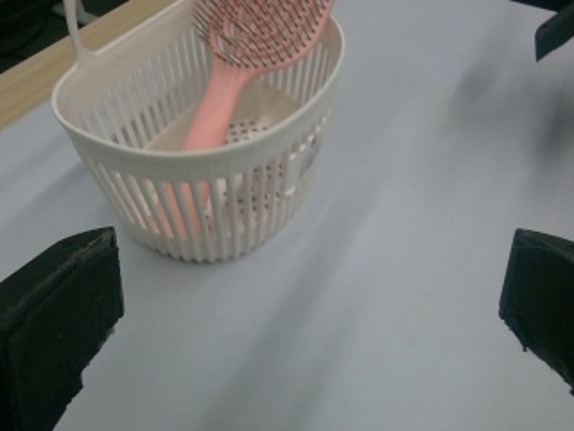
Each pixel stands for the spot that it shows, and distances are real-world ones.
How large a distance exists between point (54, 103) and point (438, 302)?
232 mm

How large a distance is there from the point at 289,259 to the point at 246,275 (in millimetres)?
30

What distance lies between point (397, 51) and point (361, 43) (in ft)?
0.121

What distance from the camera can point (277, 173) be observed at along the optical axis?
0.637ft

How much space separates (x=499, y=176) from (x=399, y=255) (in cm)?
11.7

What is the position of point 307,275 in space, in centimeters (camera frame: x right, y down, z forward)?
(1.3, 3.8, 24.5)

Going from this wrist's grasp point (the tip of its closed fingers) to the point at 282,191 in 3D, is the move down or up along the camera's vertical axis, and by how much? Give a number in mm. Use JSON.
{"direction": "up", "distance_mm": 21}

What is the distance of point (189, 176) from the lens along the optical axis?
0.545 feet

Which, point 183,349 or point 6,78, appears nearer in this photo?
point 183,349

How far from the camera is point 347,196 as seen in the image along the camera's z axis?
0.933 ft

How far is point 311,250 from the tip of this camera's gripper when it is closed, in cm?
14.3

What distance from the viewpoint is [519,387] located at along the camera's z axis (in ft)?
0.700

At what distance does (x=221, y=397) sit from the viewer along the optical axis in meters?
0.201

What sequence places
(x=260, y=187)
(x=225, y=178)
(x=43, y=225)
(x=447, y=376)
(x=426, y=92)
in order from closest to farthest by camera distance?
1. (x=225, y=178)
2. (x=260, y=187)
3. (x=447, y=376)
4. (x=43, y=225)
5. (x=426, y=92)

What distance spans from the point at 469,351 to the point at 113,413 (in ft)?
0.639

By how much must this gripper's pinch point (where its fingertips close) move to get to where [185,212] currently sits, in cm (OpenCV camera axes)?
(-5.6, -0.9, 7.6)

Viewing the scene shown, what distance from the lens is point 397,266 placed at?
253 millimetres

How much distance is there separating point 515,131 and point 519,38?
0.155 m

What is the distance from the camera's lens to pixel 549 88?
1.221 ft

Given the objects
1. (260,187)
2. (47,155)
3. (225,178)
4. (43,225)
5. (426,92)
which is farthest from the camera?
(426,92)

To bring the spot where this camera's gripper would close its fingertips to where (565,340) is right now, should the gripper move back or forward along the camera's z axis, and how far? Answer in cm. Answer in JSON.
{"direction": "back", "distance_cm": 3.9}

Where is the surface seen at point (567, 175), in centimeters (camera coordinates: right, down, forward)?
(22.0, -3.2, 31.0)

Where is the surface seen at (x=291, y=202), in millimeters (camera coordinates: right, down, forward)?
(3, -8, 233)

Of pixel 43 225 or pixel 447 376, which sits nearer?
pixel 447 376

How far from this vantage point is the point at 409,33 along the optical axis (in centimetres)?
41.8

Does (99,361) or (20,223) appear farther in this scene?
(20,223)

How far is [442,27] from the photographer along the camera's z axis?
42.6cm
